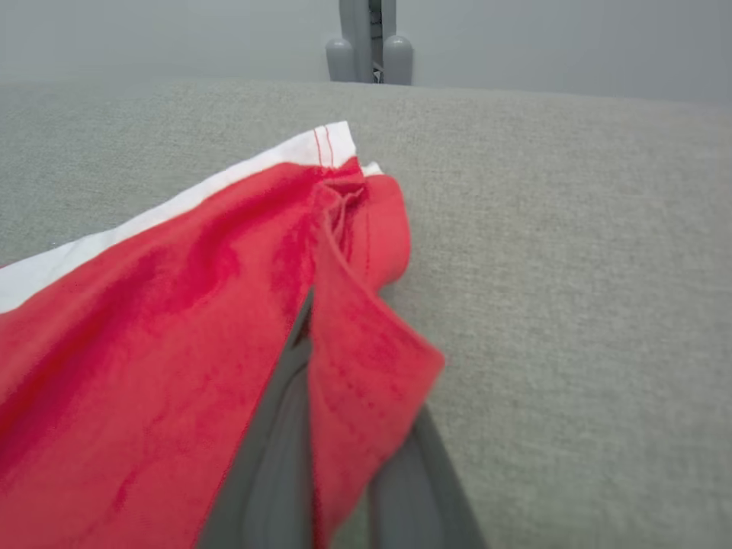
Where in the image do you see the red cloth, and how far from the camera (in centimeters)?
(126, 344), 13.2 centimeters

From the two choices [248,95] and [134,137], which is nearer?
[134,137]

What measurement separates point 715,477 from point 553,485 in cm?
5.0

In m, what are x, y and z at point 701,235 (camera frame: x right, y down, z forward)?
(0.142, -0.017, 0.158)

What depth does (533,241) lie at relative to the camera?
16.0 centimetres

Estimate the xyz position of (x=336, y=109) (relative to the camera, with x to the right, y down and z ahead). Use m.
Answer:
(-0.018, -0.103, 0.227)

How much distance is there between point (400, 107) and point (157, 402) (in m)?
0.200

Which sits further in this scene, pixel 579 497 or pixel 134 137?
pixel 134 137

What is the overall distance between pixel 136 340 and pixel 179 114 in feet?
0.569

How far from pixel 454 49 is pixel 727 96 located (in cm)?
33.5

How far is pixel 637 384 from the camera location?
128 millimetres

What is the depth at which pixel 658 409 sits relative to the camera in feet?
0.407

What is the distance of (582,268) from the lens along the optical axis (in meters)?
0.152

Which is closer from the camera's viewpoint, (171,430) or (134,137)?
(171,430)

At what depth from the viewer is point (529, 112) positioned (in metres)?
0.214

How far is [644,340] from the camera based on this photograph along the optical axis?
0.136 metres

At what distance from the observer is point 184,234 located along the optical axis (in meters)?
0.144

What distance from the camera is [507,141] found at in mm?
198
